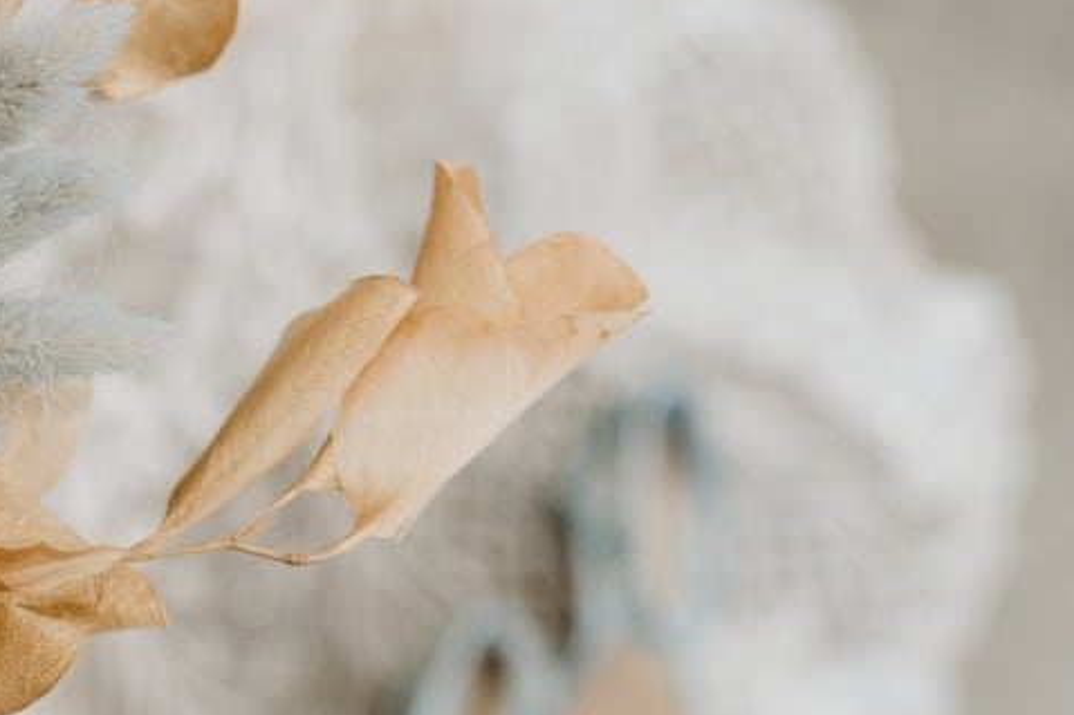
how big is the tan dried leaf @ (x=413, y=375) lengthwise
3.8 inches, roughly.

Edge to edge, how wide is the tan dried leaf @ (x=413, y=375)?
Close to 1.4 inches.

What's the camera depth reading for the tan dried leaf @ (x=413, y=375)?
Around 17.0 inches.

